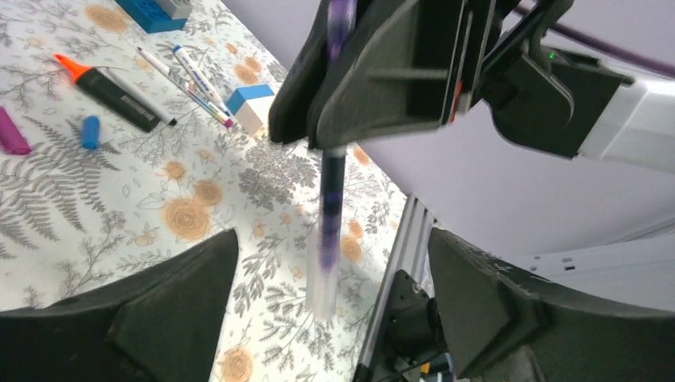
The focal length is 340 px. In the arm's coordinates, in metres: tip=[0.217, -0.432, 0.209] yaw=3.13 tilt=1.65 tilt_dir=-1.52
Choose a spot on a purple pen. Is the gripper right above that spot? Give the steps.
Purple pen: pixel (324, 263)
Going straight down, the gripper lands at: (334, 237)
Offset right in the picture ≈ 0.004 m
Offset up in the picture ≈ -0.005 m
Picture right, in the arm's axes = (cos(yaw), sin(yaw)) = (cos(3.13), sin(3.13)) = (-1.000, 0.012)
Picture up, in the arm's axes = (-sin(yaw), cos(yaw)) = (-0.012, -1.000)
Move = offset right * picture right + offset up * picture up = 0.004 * (-1.000, 0.012) + (-0.005) * (-0.012, -1.000) = (-0.004, 0.005) m
New position = tip + move = (0.217, -0.432) + (-0.004, 0.005) = (0.213, -0.427) m
Distance to move = sqrt((-0.004)^2 + 0.005^2) = 0.006 m
Lined up (within 0.02 m)? 0.006 < 0.02, so yes
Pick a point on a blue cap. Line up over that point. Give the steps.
Blue cap: pixel (92, 122)
Going straight down, the gripper lands at: (334, 237)
Offset right in the picture ≈ -0.137 m
Offset up in the picture ≈ 0.168 m
Picture right, in the arm's axes = (cos(yaw), sin(yaw)) = (cos(3.13), sin(3.13)) = (-1.000, 0.012)
Picture up, in the arm's axes = (-sin(yaw), cos(yaw)) = (-0.012, -1.000)
Move = offset right * picture right + offset up * picture up = -0.137 * (-1.000, 0.012) + 0.168 * (-0.012, -1.000) = (0.135, -0.170) m
New position = tip + move = (0.217, -0.432) + (0.135, -0.170) = (0.352, -0.602) m
Distance to move = sqrt(0.135^2 + (-0.170)^2) = 0.217 m
Lined up to begin with (within 0.02 m)? 0.217 >= 0.02, so no
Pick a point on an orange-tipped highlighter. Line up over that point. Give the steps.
Orange-tipped highlighter: pixel (102, 89)
Going straight down, the gripper lands at: (334, 237)
Offset right in the picture ≈ -0.148 m
Offset up in the picture ≈ 0.205 m
Picture right, in the arm's axes = (cos(yaw), sin(yaw)) = (cos(3.13), sin(3.13)) = (-1.000, 0.012)
Picture up, in the arm's axes = (-sin(yaw), cos(yaw)) = (-0.012, -1.000)
Move = offset right * picture right + offset up * picture up = -0.148 * (-1.000, 0.012) + 0.205 * (-0.012, -1.000) = (0.146, -0.207) m
New position = tip + move = (0.217, -0.432) + (0.146, -0.207) = (0.363, -0.639) m
Distance to move = sqrt(0.146^2 + (-0.207)^2) = 0.253 m
Lined up to begin with (within 0.02 m)? 0.253 >= 0.02, so no
